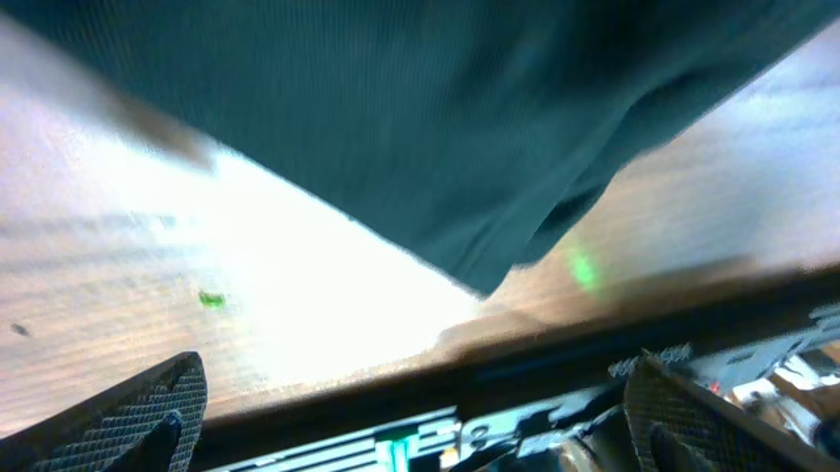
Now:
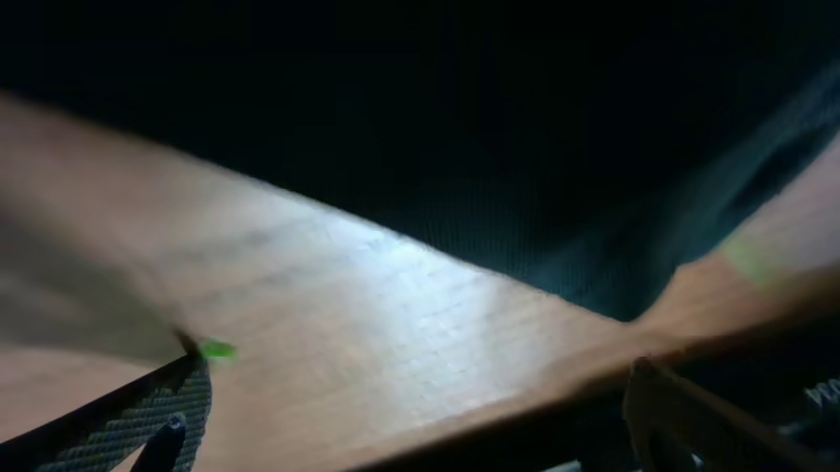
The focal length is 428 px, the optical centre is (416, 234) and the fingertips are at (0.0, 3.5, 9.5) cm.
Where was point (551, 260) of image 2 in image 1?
[440, 240]
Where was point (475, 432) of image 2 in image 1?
[379, 383]
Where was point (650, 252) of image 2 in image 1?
[497, 244]
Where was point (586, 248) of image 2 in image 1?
[463, 237]
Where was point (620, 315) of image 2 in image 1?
[482, 288]
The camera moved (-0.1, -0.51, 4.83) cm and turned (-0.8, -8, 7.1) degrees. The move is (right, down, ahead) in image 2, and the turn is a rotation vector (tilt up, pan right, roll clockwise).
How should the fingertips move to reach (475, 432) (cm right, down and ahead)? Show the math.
Match in image 1: (379, 383)
Lens distortion: small
Without the rotation = (379, 383) rotated by (0.8, 8, -7.1) degrees = (457, 376)
Disparity in y = 376 − 432 = -56 px
Pixels from centre = 376 − 234 = 142 px
Depth = (focal length × move down − pixels from centre × move ahead) / disparity = (428 × (-0.51) − 142 × 4.83) / (-56) = (-218.28 − 685.86) / (-56) = -904.14 / (-56) = 16.1 cm
Right of the camera = (x − centre x) × depth / focal length = (475 − 416) × 16.1 / 428 = 2.2 cm
Down from the camera = (y − centre y) × depth / focal length = (432 − 234) × 16.1 / 428 = 7.4 cm
From the fingertips = (right, down, depth) − fingertips = (2.2, 7.4, 16.1) − (0.0, 3.5, 9.5) = (2.2, 3.9, 6.6) cm
Is that point where the fingertips would close? no
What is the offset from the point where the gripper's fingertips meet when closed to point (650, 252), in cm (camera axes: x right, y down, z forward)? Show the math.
Match in image 1: (497, 244)
Lens distortion: small
Without the rotation = (497, 244) rotated by (0.8, 8, -7.1) degrees = (561, 224)
Disparity in x = 561 − 650 = -89 px
Pixels from centre = 561 − 416 = 145 px
Depth = (focal length × move right − pixels from centre × move ahead) / disparity = (428 × (-0.1) − 145 × 4.83) / (-89) = (-42.8 − 700.35) / (-89) = -743.15 / (-89) = 8.3 cm
Right of the camera = (x − centre x) × depth / focal length = (650 − 416) × 8.3 / 428 = 4.5 cm
Down from the camera = (y − centre y) × depth / focal length = (252 − 234) × 8.3 / 428 = 0.3 cm
From the fingertips = (right, down, depth) − fingertips = (4.5, 0.3, 8.3) − (0.0, 3.5, 9.5) = (4.5, -3.2, -1.2) cm
Is that point where the fingertips would close? no
